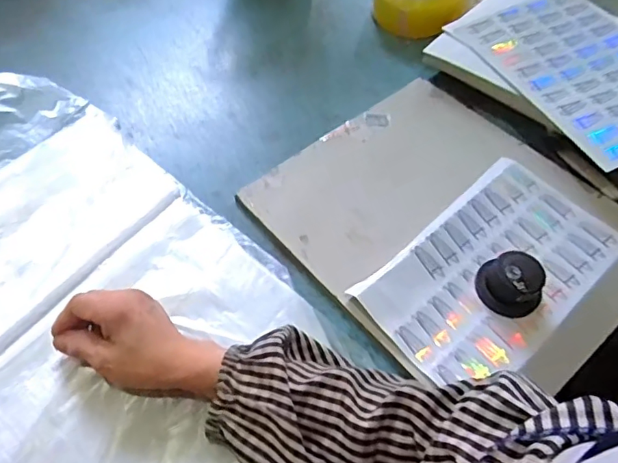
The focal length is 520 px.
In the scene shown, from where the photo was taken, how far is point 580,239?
1.783 feet

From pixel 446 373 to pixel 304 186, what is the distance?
0.231 metres

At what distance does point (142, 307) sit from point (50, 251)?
0.477 ft

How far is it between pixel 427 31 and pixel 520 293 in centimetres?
42.6

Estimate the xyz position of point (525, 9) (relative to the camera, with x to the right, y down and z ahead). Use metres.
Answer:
(0.265, -0.275, 0.658)

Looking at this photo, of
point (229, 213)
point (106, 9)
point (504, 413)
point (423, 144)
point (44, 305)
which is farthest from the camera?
point (106, 9)

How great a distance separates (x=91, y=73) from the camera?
2.109 ft

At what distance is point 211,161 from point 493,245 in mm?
309

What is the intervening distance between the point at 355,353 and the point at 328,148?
0.234 m

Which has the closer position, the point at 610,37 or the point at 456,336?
the point at 456,336

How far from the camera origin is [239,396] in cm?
40.0

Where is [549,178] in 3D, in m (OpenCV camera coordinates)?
(0.253, -0.057, 0.581)

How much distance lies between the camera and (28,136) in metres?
0.564

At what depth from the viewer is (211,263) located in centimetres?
51.5

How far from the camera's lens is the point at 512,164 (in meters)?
0.581

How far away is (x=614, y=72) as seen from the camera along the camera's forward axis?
0.607 m

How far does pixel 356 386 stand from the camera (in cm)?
40.6

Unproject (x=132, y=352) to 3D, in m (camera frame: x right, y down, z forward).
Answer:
(-0.141, 0.096, 0.411)

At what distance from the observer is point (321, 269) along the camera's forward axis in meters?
0.508

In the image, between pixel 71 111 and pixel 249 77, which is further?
pixel 249 77

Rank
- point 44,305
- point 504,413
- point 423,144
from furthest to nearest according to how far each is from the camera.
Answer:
point 423,144, point 44,305, point 504,413

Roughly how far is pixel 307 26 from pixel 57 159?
384mm

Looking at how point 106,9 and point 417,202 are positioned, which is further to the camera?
point 106,9
